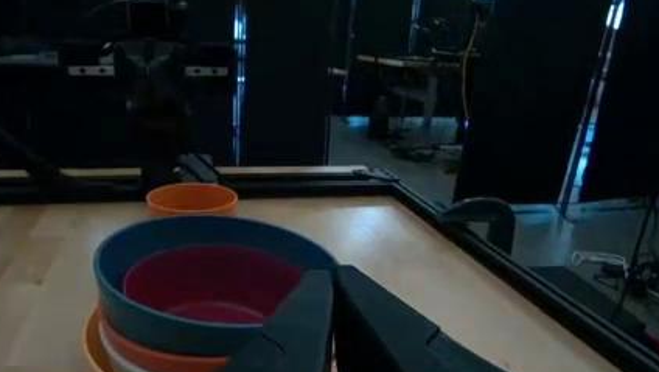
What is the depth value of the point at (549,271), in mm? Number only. 1875
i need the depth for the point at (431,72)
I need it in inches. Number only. 205.8
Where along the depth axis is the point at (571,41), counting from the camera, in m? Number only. 3.599
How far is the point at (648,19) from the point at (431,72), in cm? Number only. 193.0
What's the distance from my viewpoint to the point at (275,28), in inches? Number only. 115.1
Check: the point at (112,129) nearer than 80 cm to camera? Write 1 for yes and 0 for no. 0
